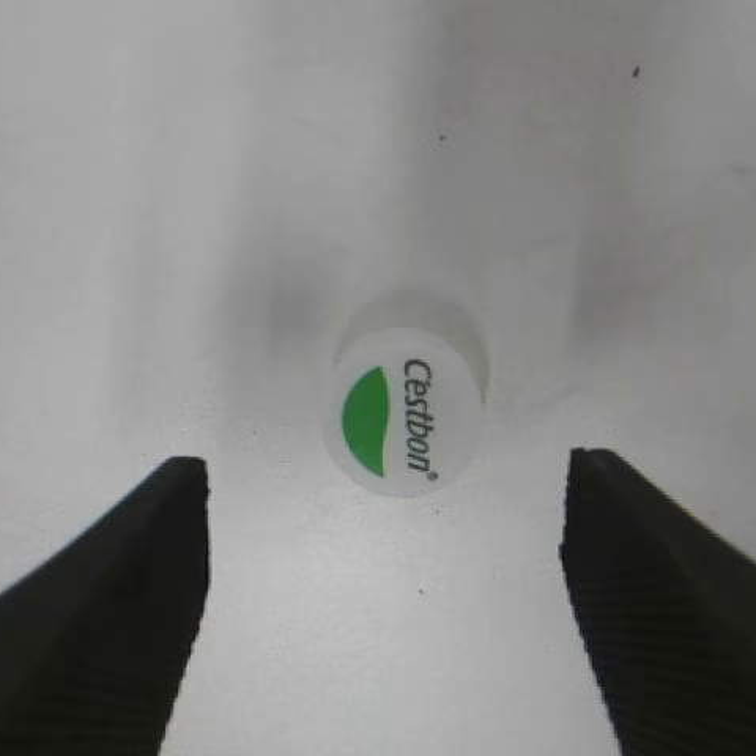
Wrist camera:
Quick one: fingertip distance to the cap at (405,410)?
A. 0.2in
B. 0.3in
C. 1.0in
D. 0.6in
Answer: C
